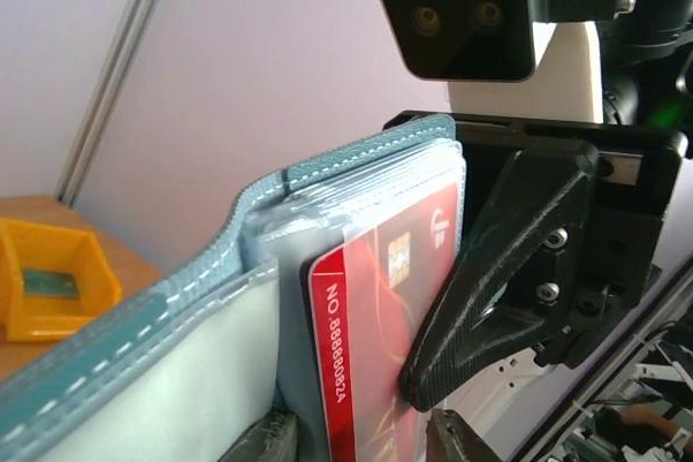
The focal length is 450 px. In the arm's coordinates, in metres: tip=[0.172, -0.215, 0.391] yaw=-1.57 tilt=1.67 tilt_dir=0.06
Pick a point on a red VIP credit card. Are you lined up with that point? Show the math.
Red VIP credit card: at (375, 287)
Spot straight below the gripper: (363, 432)
Error right in the image: about -0.014 m, after correcting for the viewing angle (in raw pixels, the point is right of the landing spot)
Error up in the image: about 0.002 m
Image right, in the arm's axes = (cos(yaw), sin(yaw)) = (cos(-1.57), sin(-1.57)) = (0.001, -1.000)
Image up, in the arm's axes = (-sin(yaw), cos(yaw)) = (1.000, 0.001)
Move = error right * image right + error up * image up = -0.014 * (0.001, -1.000) + 0.002 * (1.000, 0.001) = (0.002, 0.014) m
New position = tip + move = (0.172, -0.215) + (0.002, 0.014) = (0.174, -0.201) m
Length of the move = sqrt(0.002^2 + 0.014^2) = 0.014 m
Lined up (within 0.02 m)? 0.014 < 0.02, so yes
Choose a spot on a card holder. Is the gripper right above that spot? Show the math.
Card holder: at (114, 421)
Spot straight below the gripper: (363, 432)
Error right in the image: about -0.040 m
Error up in the image: about -0.035 m, after correcting for the viewing angle (in raw pixels, the point is above the landing spot)
Image right, in the arm's axes = (cos(yaw), sin(yaw)) = (cos(-1.57), sin(-1.57)) = (0.001, -1.000)
Image up, in the arm's axes = (-sin(yaw), cos(yaw)) = (1.000, 0.001)
Move = error right * image right + error up * image up = -0.040 * (0.001, -1.000) + (-0.035) * (1.000, 0.001) = (-0.035, 0.040) m
New position = tip + move = (0.172, -0.215) + (-0.035, 0.040) = (0.137, -0.175) m
Length of the move = sqrt((-0.035)^2 + 0.040^2) = 0.053 m
Lined up (within 0.02 m)? 0.053 >= 0.02, so no
